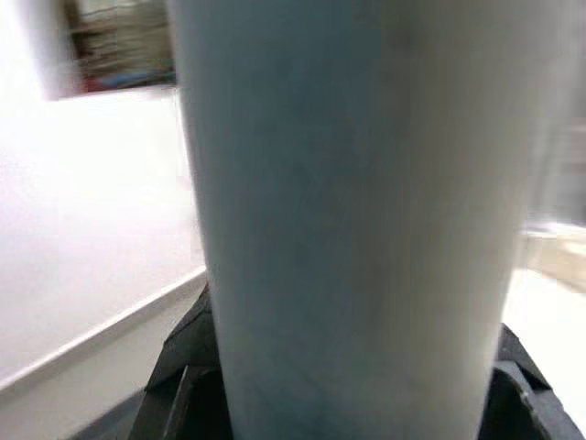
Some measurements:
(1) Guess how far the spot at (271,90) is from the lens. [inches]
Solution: 1.8 inches.
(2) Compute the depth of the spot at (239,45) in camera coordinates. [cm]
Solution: 4.6 centimetres.
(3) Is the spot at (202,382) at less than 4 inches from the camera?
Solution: Yes.
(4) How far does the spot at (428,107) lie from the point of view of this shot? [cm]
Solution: 4.4 centimetres.
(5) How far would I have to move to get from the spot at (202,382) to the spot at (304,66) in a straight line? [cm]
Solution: 5.2 centimetres.
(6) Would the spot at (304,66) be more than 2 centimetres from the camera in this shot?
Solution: Yes.
